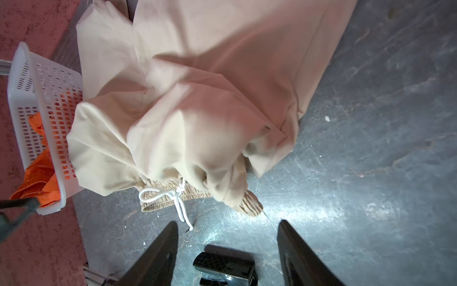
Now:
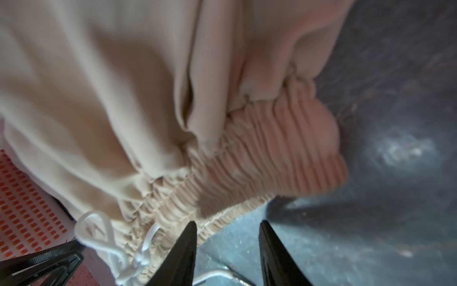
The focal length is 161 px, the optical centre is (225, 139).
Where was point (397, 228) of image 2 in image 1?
[358, 163]
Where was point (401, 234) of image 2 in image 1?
[359, 166]
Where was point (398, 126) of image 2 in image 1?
[363, 119]
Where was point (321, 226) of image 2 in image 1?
[326, 163]
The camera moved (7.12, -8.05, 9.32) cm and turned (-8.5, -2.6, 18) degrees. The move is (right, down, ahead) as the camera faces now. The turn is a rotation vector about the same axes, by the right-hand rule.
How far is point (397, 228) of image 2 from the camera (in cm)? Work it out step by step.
Match in image 1: (358, 163)
Lens distortion: small, but non-square pixels can throw off triangulation
Depth ≈ 6.7 cm
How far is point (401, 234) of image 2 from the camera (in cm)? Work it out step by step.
Match in image 1: (359, 166)
Lens distortion: small, but non-square pixels can throw off triangulation
Depth ≈ 6.7 cm
